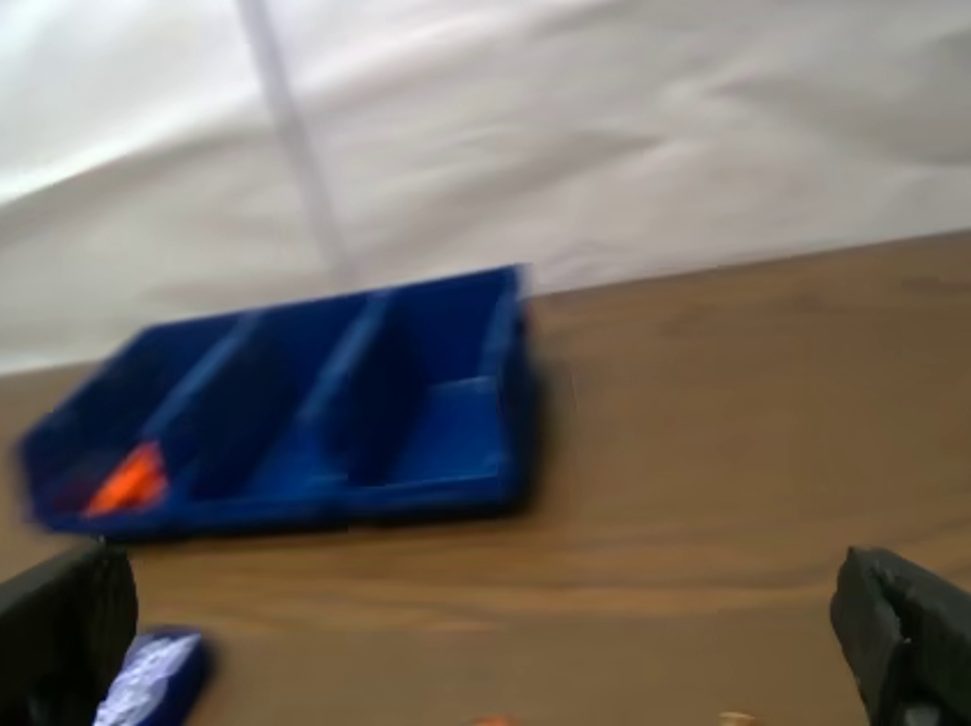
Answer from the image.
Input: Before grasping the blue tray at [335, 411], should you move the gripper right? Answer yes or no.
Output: No
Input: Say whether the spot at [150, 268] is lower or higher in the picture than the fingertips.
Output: Higher
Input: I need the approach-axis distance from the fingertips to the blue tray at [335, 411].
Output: 26.0 cm
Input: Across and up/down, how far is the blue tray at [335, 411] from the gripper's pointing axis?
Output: 8.9 cm to the left, then 16.3 cm down
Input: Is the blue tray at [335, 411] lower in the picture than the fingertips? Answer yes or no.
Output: No
